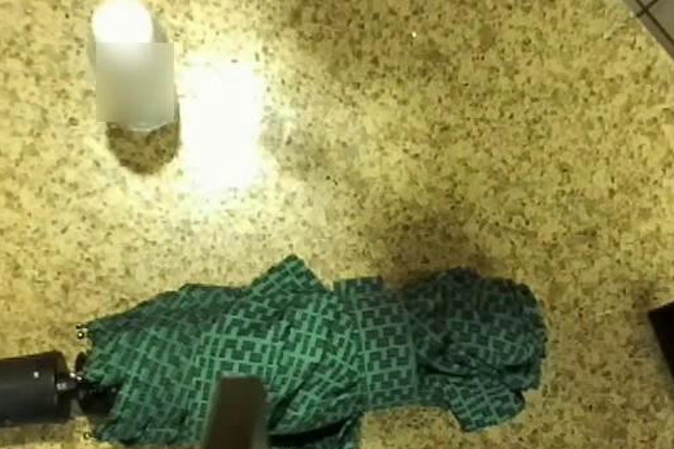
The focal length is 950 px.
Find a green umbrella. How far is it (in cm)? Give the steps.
Location: (353, 349)
Edge pixels: (95, 433), (538, 310)
Size in pixels = √((538 - 95)² + (433 - 310)²) = 460 px
True size ≈ 20.4 cm
Distance = focal length · true size / size in pixels = 950 · 20.4 / 460 = 42.1 cm
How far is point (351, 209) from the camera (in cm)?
47.8
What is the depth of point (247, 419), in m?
0.140
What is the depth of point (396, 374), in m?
0.419
